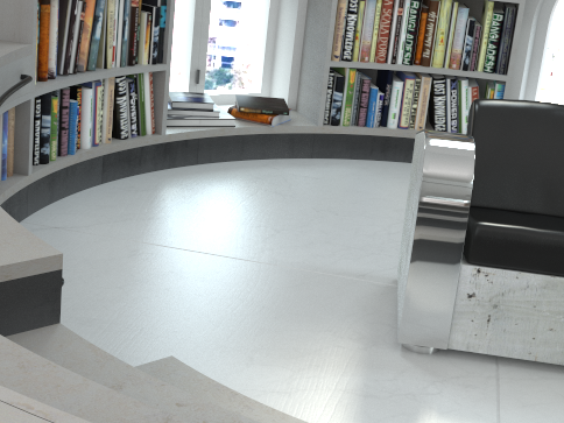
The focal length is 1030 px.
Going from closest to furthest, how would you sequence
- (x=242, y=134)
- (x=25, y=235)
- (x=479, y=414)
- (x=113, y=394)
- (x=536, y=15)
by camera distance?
(x=113, y=394), (x=25, y=235), (x=479, y=414), (x=242, y=134), (x=536, y=15)

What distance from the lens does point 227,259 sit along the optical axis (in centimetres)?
385

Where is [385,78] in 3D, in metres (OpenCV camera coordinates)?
(0.53, -0.69, 5.39)

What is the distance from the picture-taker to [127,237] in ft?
13.0

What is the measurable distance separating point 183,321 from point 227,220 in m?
1.03

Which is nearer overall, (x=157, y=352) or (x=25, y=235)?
(x=25, y=235)

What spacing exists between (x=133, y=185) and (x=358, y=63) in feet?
4.56

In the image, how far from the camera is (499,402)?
3010mm

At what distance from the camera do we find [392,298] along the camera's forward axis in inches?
144

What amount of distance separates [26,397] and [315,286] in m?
2.38

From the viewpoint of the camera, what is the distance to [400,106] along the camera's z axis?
5415mm

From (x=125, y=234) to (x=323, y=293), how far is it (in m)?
0.85

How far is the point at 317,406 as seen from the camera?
9.40 feet

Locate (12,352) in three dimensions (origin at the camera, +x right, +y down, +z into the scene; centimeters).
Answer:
(-49, 25, 185)

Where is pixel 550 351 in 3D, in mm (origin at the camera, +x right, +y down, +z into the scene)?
(811, 423, 3198)

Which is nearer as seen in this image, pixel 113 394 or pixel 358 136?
pixel 113 394

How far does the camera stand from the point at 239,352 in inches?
123

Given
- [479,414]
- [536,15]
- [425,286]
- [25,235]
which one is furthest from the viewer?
[536,15]

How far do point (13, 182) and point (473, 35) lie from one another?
255 cm

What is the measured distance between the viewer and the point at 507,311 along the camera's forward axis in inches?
125

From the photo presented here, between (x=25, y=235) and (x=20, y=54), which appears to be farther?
(x=20, y=54)

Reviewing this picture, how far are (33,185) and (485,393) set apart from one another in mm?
1969

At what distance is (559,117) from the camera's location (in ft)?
11.7
